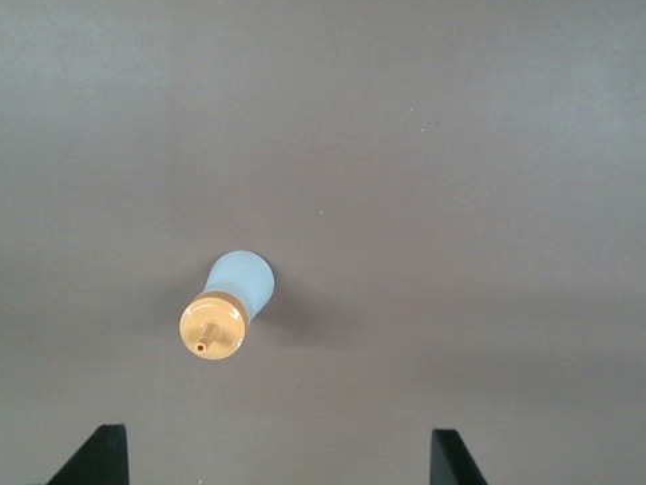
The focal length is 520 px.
The additional distance from the camera to point (293, 231), beyond the bottle located at (228, 309), is 149 millimeters.
Measured point to point, the bottle located at (228, 309) and point (553, 134) are 377 millimeters apart.
Point (553, 134) sits 537 millimeters from the camera.
As far as I can tell, point (265, 58) is 527 millimeters from the camera.
The camera is separated from point (519, 242) by 557 millimeters.
As far as I can tell, point (324, 310) is 572 millimeters from the camera.
